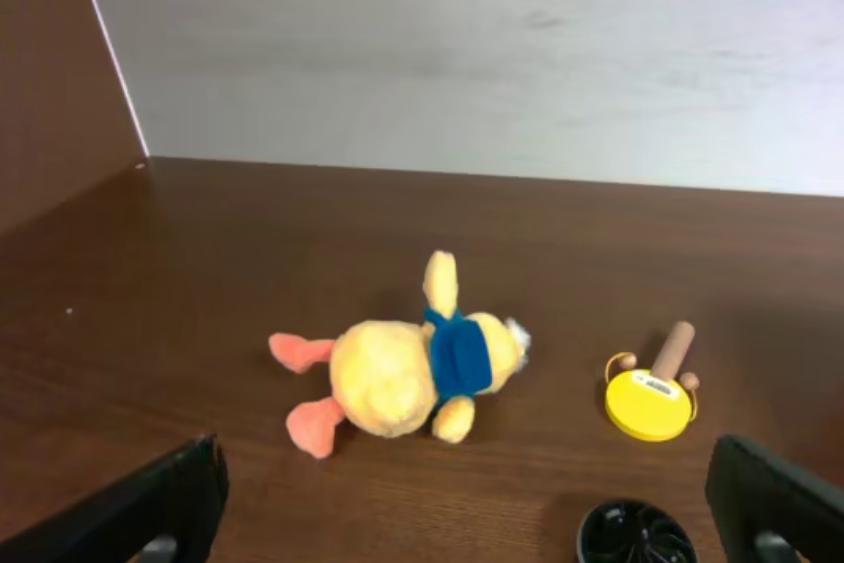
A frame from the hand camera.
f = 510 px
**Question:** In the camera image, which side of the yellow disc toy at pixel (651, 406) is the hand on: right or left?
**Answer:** left

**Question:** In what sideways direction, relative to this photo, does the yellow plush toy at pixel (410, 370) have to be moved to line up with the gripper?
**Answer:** right

